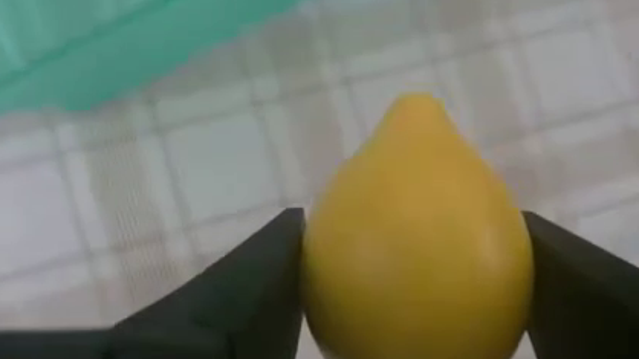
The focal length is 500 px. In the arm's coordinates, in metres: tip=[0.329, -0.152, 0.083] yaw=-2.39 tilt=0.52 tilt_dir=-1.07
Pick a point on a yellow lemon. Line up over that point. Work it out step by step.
Yellow lemon: pixel (416, 265)
Going straight down, the gripper lands at: (405, 243)
Error right in the image ≈ -0.005 m (measured in the arm's xy plane; from this camera angle, the point appears right of the landing spot)
Error up in the image ≈ -0.002 m
Image right, in the arm's axes = (cos(yaw), sin(yaw)) = (cos(-2.39), sin(-2.39)) = (-0.731, -0.683)
Image up, in the arm's axes = (-sin(yaw), cos(yaw)) = (0.683, -0.731)
Move = error right × image right + error up × image up = -0.005 × (-0.731, -0.683) + (-0.002) × (0.683, -0.731) = (0.002, 0.005) m
New position = tip + move = (0.329, -0.152) + (0.002, 0.005) = (0.331, -0.147) m
Distance to move = √(0.002² + 0.005²) = 0.005 m
Lined up before the move (within 0.02 m)? 0.005 < 0.02, so yes
